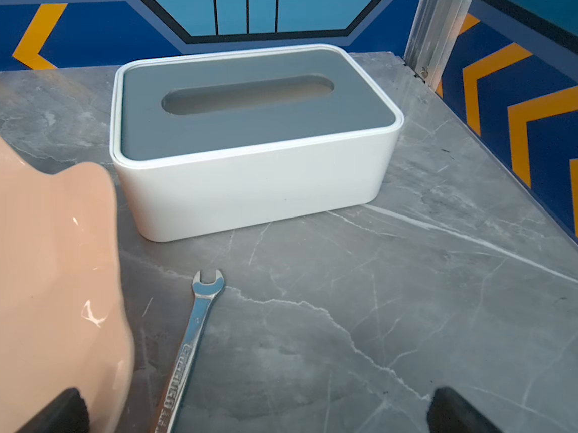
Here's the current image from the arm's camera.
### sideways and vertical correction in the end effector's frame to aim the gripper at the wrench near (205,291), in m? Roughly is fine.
Left: 0.03 m, down: 0.04 m.

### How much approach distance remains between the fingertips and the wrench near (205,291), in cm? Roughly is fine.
9 cm.

